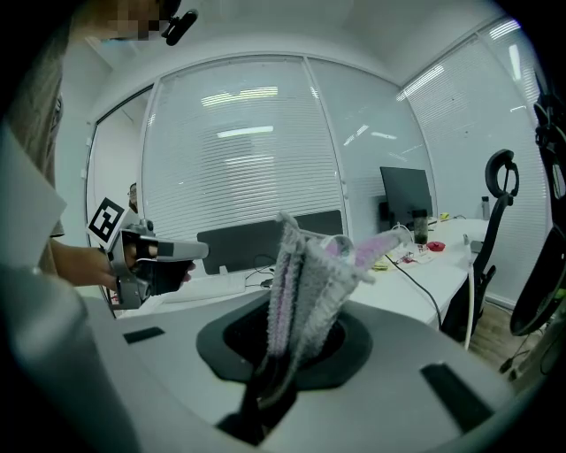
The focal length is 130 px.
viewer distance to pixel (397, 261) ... 47.6 centimeters
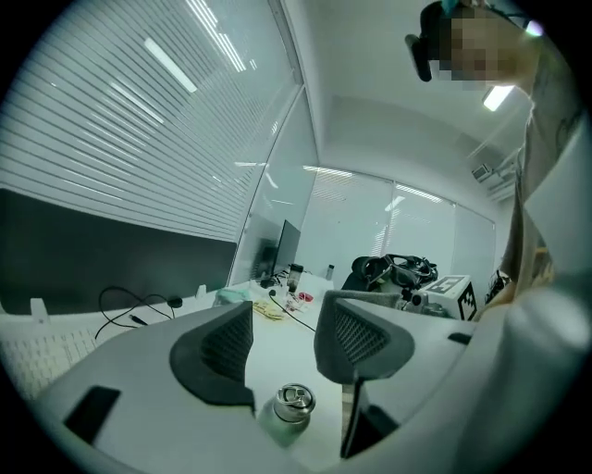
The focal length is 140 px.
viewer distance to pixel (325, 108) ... 160.8 centimeters
